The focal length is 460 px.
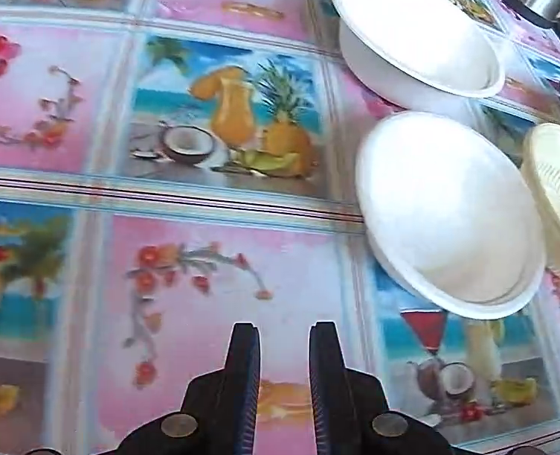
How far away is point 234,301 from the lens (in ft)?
0.73

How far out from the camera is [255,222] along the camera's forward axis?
0.25 m

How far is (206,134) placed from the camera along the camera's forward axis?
271 mm

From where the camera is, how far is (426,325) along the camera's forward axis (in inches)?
9.79

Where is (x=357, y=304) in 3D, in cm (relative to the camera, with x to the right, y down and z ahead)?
(4.2, 4.2, 24.3)

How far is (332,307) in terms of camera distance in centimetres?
23.7

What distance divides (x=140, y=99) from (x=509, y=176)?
0.24 m

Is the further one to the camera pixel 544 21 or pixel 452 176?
pixel 544 21

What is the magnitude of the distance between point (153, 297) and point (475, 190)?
0.669ft

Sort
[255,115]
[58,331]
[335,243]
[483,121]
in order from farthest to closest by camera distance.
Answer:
1. [483,121]
2. [255,115]
3. [335,243]
4. [58,331]

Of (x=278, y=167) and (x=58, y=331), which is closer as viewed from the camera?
(x=58, y=331)

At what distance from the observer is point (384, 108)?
32.8cm

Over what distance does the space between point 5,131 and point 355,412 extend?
0.24m

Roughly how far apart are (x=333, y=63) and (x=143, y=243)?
0.21 meters

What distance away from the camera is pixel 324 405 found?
0.09 metres

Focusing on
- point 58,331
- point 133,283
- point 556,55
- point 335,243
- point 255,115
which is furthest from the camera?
point 556,55

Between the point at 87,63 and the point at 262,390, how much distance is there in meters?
0.23

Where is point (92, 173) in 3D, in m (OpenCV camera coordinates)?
(-0.102, -0.029, 0.234)

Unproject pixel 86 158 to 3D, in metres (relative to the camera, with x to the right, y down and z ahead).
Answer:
(-0.108, -0.038, 0.238)

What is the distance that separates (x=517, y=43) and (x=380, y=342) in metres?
0.47

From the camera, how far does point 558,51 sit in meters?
0.55

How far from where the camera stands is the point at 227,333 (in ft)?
0.70

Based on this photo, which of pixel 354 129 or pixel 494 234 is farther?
pixel 354 129
